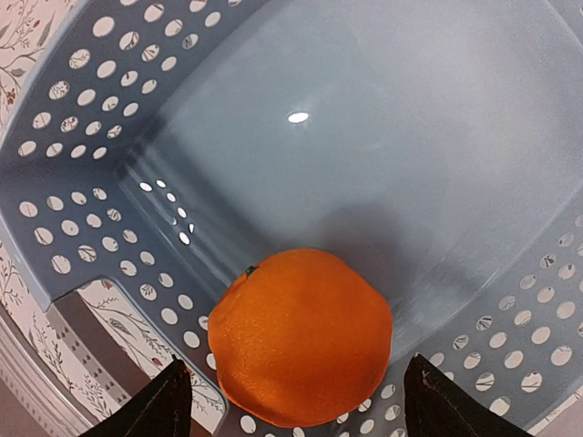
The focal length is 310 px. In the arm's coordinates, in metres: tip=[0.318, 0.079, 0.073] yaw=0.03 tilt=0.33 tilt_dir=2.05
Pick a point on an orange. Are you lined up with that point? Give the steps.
Orange: at (301, 328)
Going straight down, the gripper lands at: (296, 375)
Gap right in the picture: about 0.002 m
Gap up in the picture: about 0.018 m
Picture right, in the arm's axes = (cos(yaw), sin(yaw)) = (cos(0.03), sin(0.03)) = (1.000, 0.030)
Picture up, in the arm's axes = (-sin(yaw), cos(yaw)) = (-0.030, 1.000)
Move = gap right * picture right + gap up * picture up = 0.002 * (1.000, 0.030) + 0.018 * (-0.030, 1.000) = (0.001, 0.018) m
Goal = tip + move = (0.318, 0.079) + (0.001, 0.018) = (0.319, 0.097) m
Distance to move = sqrt(0.001^2 + 0.018^2) = 0.018 m
Lined up (within 0.02 m)? 0.018 < 0.02, so yes
